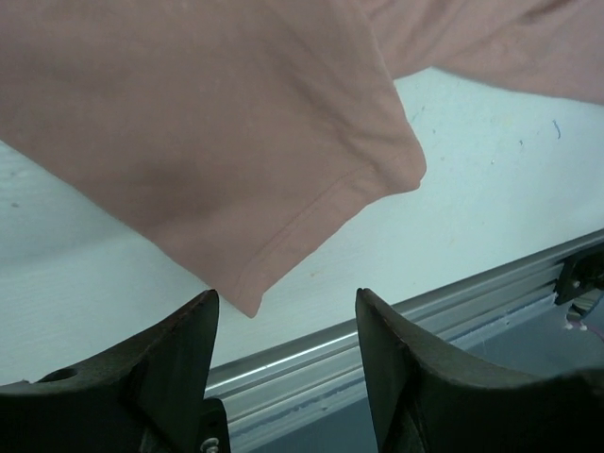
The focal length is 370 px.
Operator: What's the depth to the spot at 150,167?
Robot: 16.9 centimetres
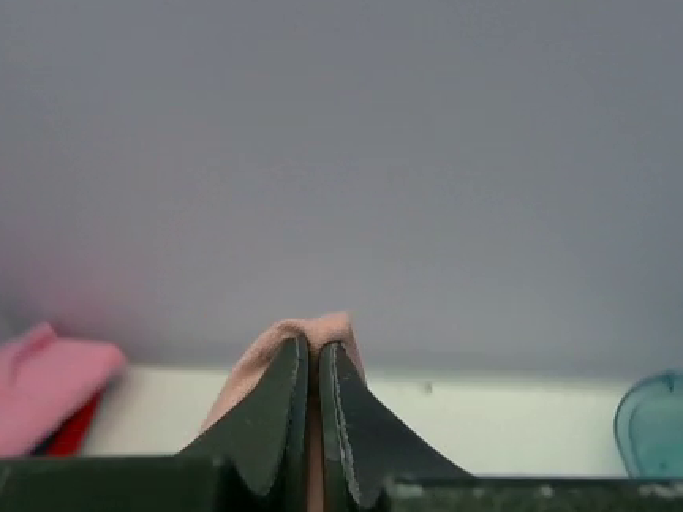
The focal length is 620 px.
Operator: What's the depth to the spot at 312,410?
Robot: 10.4 centimetres
